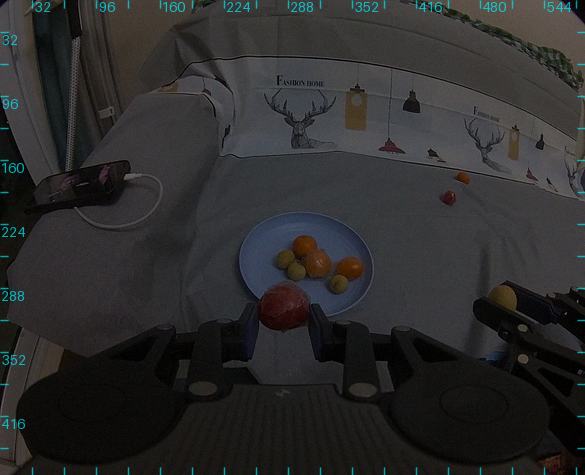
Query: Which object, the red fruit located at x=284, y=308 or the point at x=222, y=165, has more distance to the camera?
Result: the point at x=222, y=165
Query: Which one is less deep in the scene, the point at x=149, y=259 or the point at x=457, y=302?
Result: the point at x=149, y=259
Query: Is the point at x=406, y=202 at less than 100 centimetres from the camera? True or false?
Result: true
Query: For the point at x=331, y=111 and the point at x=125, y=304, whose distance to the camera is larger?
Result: the point at x=331, y=111
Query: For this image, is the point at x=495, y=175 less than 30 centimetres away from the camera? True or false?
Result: false
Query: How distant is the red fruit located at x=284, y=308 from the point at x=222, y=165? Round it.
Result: 52 centimetres
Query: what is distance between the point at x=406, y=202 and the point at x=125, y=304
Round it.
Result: 53 centimetres
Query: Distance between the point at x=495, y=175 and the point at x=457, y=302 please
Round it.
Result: 55 centimetres
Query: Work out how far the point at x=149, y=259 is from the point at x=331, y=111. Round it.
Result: 61 centimetres
